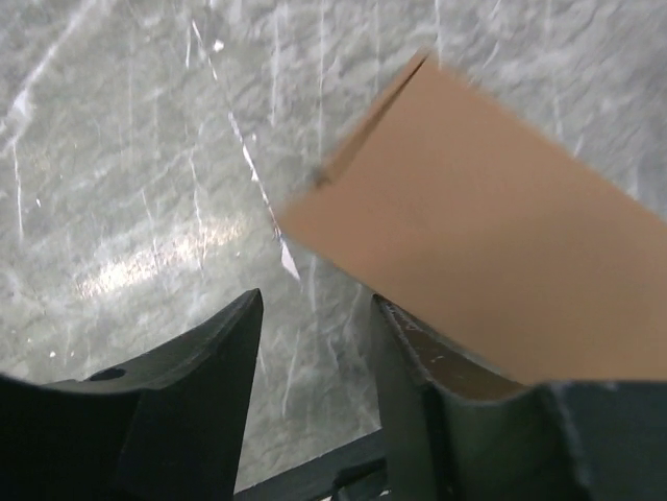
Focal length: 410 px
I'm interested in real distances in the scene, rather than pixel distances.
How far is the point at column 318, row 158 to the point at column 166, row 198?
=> Around 95 millimeters.
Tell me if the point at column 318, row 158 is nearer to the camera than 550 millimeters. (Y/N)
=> Y.
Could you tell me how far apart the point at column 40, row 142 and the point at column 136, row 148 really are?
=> Around 57 millimeters.
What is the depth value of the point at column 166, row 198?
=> Around 245 millimeters.
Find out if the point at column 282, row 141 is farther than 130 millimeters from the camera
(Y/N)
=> Y.
